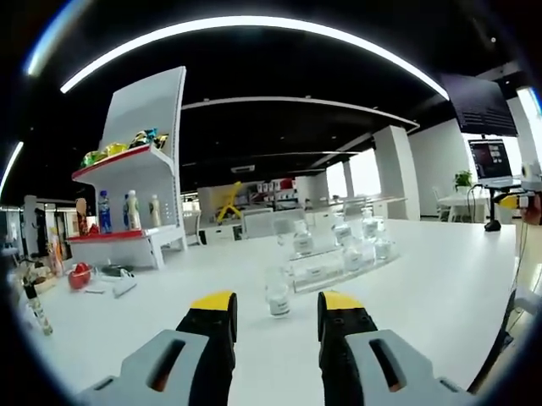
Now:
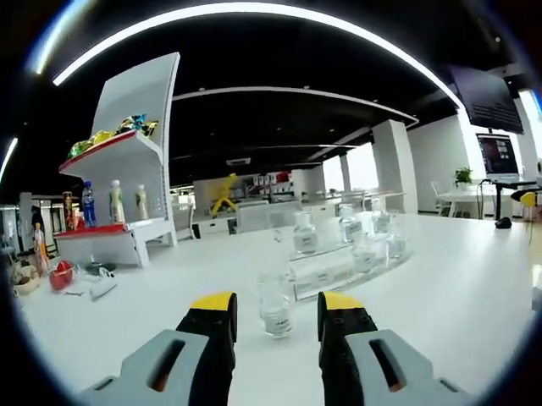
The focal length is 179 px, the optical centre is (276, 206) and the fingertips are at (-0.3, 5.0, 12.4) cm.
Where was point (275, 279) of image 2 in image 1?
[279, 271]
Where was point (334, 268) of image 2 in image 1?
[326, 267]
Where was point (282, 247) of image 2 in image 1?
[284, 249]
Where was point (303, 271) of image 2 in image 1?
[301, 269]
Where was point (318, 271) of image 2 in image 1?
[312, 268]
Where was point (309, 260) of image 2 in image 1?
[305, 260]
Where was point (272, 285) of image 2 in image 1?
[275, 276]
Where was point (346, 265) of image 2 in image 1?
[337, 265]
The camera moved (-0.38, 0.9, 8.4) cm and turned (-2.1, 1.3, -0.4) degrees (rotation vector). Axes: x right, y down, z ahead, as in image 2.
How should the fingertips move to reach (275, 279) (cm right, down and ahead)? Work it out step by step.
Same point in image 1: (279, 271)
Lens distortion: small
Corrected for the turn = (279, 271) rotated by (2.1, -1.3, 0.4) degrees = (275, 264)
Parallax in y = 264 - 279 = -15 px
Pixels from centre = 264 - 206 = 58 px
Depth = (focal length * move down - pixels from centre * move ahead) / parallax = (179 * 0.9 - 58 * 8.4) / (-15) = (161.1 - 487.2) / (-15) = -326.1 / (-15) = 21.7 cm
Right of the camera ~ -0.1 cm
Down from the camera ~ 9.4 cm
From the fingertips = (right, down, depth) - fingertips = (-0.1, 9.4, 21.7) - (-0.3, 5.0, 12.4) = (0.2, 4.4, 9.3) cm
Is that point where the fingertips would close? no
